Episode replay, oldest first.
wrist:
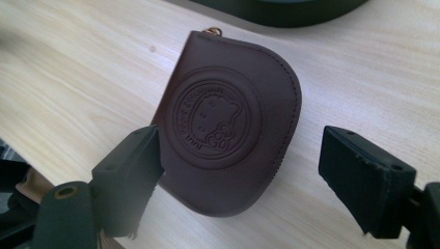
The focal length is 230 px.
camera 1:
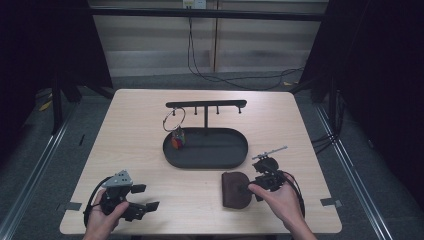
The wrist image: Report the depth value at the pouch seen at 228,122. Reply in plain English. About 0.135 m from the camera.
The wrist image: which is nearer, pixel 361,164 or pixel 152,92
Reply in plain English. Pixel 361,164, I think.
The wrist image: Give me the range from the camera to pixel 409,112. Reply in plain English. I'd say 0.138 m.
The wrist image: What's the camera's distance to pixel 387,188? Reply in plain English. That's 0.064 m.
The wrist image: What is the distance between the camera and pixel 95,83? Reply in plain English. 0.207 m.
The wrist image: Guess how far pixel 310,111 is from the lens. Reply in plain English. 0.154 m or so.
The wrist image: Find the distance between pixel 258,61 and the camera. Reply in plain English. About 0.132 m.
